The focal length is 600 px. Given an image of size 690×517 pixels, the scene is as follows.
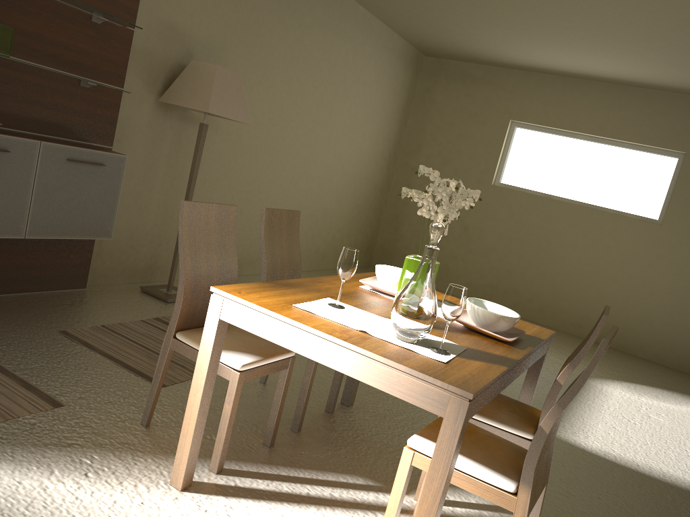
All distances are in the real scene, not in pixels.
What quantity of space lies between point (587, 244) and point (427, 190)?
18.3 feet

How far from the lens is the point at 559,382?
2.35m

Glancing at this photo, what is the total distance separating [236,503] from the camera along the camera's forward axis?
225 centimetres

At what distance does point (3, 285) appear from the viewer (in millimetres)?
3779

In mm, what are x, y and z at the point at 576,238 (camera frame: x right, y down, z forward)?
(2802, -241, 7235)

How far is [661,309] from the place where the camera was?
22.4 feet

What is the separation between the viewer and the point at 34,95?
359 cm

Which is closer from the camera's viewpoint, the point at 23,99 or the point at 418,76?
the point at 23,99

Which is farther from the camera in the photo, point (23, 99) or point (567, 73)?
point (567, 73)

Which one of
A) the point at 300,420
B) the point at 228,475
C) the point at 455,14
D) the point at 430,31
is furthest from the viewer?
the point at 430,31

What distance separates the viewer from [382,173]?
8012 mm

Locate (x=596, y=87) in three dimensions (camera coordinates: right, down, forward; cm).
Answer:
(299, -204, 710)

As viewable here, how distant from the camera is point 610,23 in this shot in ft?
16.4

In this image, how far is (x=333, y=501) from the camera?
243cm

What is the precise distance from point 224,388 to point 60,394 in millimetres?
826

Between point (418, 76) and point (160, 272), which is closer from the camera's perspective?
point (160, 272)

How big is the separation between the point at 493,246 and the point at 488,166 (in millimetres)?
1029

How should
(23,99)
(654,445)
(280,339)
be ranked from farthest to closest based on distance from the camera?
(654,445), (23,99), (280,339)

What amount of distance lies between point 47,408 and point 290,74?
4.03 meters

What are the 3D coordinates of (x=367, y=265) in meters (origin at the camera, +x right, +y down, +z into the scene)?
(0.32, 0.10, 8.46)

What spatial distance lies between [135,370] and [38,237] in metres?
1.04

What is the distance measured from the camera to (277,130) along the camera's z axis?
579 centimetres

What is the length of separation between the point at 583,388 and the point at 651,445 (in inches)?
39.1
